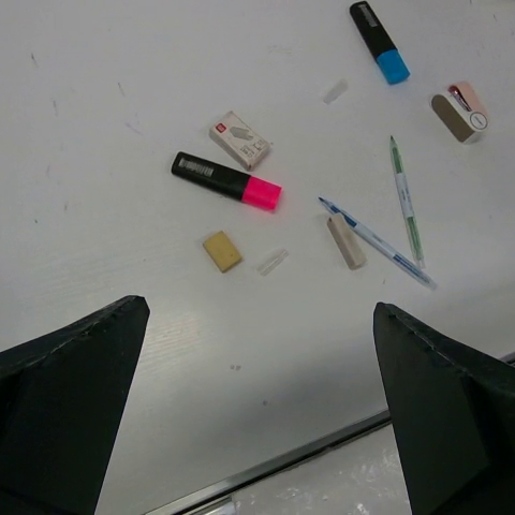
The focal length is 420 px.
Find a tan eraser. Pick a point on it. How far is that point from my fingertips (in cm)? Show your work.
Where the fingertips would meet: pixel (257, 308), depth ~ 14.9 cm
Tan eraser: pixel (340, 230), depth ~ 40.0 cm
Ahead = object depth - fingertip depth = 40.0 - 14.9 = 25.1 cm
Right of the fingertips ~ 6.8 cm
Down from the fingertips ~ -4.6 cm
Distance = sqrt(ahead**2 + right**2 + down**2) = sqrt(25.1**2 + 6.8**2 + (-4.6)**2) = 26.4 cm
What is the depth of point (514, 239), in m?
0.447
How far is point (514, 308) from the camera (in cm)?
42.9
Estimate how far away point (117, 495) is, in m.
0.336
